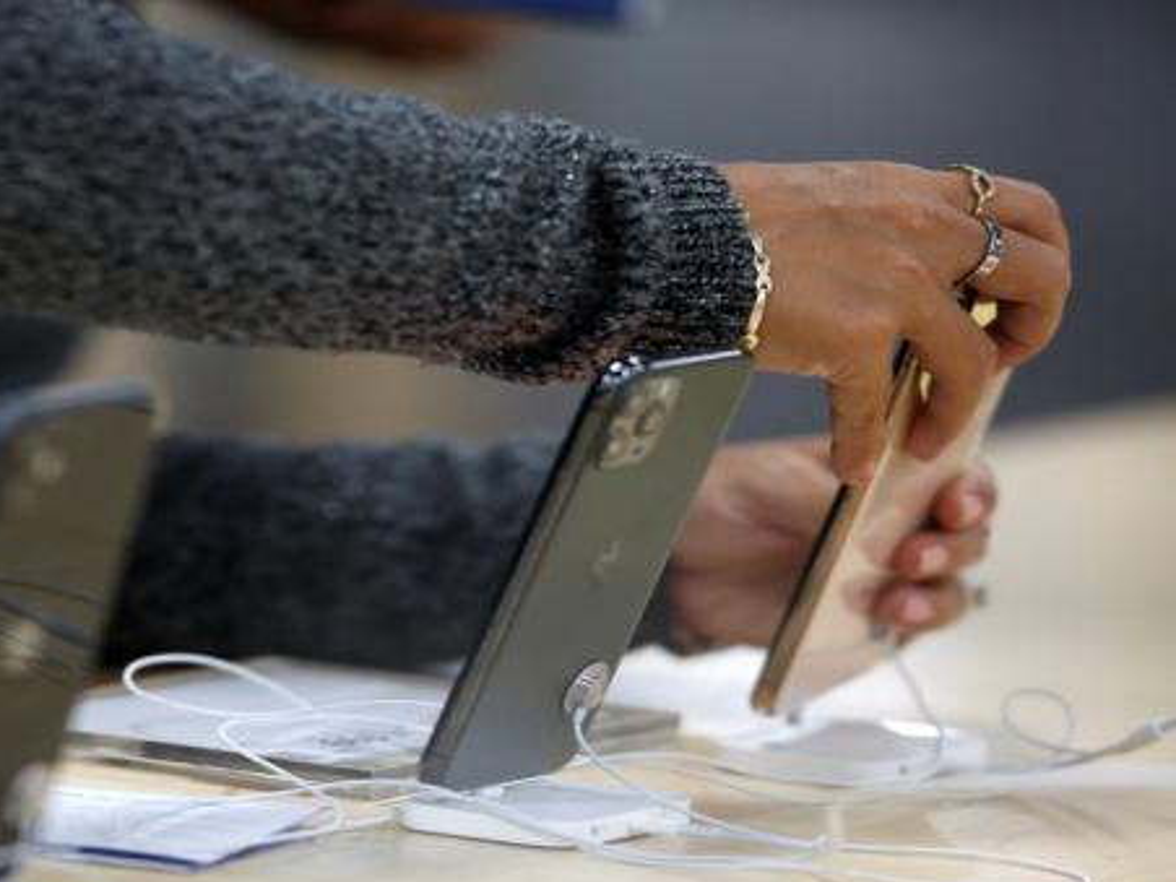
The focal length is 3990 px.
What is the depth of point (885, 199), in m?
1.261
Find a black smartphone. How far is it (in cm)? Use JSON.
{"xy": [11, 630], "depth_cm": 104.8}
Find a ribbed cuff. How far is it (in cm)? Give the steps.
Position in the image: (630, 266)
Opposite edges: (498, 375), (724, 183)
Size in the image = sqrt((724 - 498)^2 + (375 - 183)^2) = 297 px
Physical size ≈ 8.8 cm
Depth = focal length * physical size / size in the image = 3990 * 8.8 / 297 = 118.2 cm
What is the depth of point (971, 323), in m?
1.284
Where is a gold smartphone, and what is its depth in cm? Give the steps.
Position in the image: (867, 552)
Opposite edges: (779, 714), (992, 308)
Size in the image = sqrt((992 - 779)^2 + (714 - 308)^2) = 458 px
Physical size ≈ 16.5 cm
Depth = focal length * physical size / size in the image = 3990 * 16.5 / 458 = 143.7 cm
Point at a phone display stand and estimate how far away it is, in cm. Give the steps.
Position in the image: (547, 813)
Opposite edges: (399, 815), (685, 815)
Size in the image = 685 - 399 = 286 px
Physical size ≈ 8.8 cm
Depth = focal length * physical size / size in the image = 3990 * 8.8 / 286 = 122.8 cm
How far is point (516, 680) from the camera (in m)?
1.221
